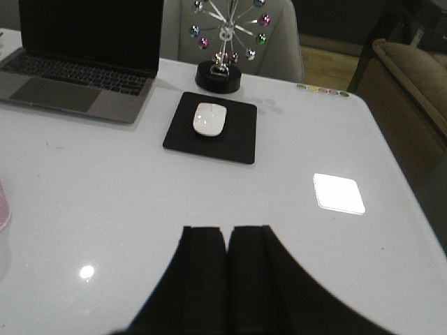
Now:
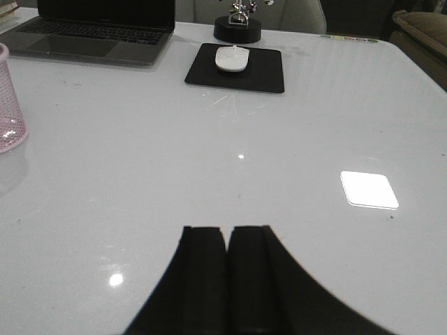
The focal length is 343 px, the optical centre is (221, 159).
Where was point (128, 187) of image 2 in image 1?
[102, 284]
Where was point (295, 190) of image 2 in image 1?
hidden
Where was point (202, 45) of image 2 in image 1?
[183, 94]
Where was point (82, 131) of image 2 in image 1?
[62, 211]
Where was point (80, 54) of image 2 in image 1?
[63, 106]
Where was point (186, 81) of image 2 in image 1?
[164, 145]
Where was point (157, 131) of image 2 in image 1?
[133, 212]
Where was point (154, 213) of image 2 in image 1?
[124, 317]
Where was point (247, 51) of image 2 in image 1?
[224, 110]
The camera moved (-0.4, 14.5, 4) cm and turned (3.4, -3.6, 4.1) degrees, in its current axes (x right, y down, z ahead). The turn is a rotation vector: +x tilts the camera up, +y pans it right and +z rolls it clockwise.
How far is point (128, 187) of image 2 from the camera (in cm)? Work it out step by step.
Match in image 1: (102, 284)
Lens distortion: small
Without the rotation = (102, 284) rotated by (-3.4, 3.6, -4.1) degrees = (133, 313)
Disparity in y = 313 - 187 = 126 px
Pixels from centre = 313 - 159 = 154 px
Depth = (focal length × move down - pixels from centre × move ahead) / disparity = (343 × 14.5 - 154 × 4) / 126 = (4973.5 - 616) / 126 = 4357.5 / 126 = 34.6 cm
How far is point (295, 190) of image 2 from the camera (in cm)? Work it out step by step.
Match in image 1: hidden, so can't triangulate
Depth ≈ 36.3 cm
